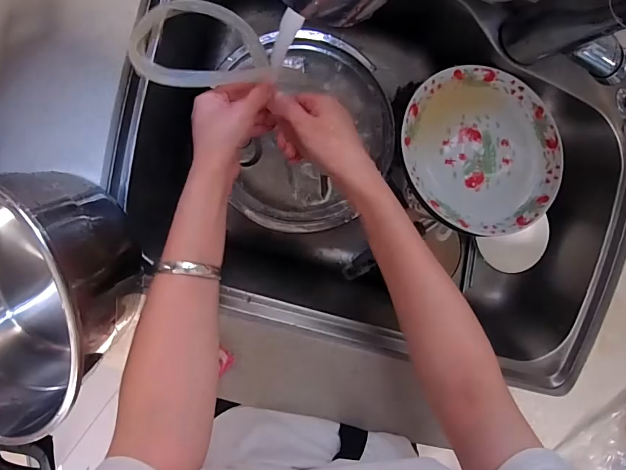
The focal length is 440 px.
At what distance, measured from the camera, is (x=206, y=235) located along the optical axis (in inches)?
13.89

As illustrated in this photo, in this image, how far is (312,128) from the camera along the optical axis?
392mm

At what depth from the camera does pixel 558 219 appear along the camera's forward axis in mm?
576

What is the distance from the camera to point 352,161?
384 millimetres

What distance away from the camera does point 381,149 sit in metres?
0.576

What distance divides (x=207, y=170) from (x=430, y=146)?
0.264 m

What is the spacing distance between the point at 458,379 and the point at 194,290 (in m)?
0.225

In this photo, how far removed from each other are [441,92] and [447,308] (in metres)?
0.270

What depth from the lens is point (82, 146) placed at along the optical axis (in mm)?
403

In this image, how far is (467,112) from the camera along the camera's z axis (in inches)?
19.32

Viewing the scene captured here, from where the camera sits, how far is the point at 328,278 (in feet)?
2.396

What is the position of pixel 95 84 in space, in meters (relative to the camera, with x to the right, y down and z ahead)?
(-0.215, -0.162, 0.394)

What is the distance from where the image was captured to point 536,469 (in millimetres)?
229

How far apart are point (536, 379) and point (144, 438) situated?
0.461 metres

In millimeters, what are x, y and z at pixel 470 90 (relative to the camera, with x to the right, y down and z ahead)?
(191, -176, 487)

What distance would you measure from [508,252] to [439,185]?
0.592 feet

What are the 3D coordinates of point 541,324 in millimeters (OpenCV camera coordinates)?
(305, 106, 517)
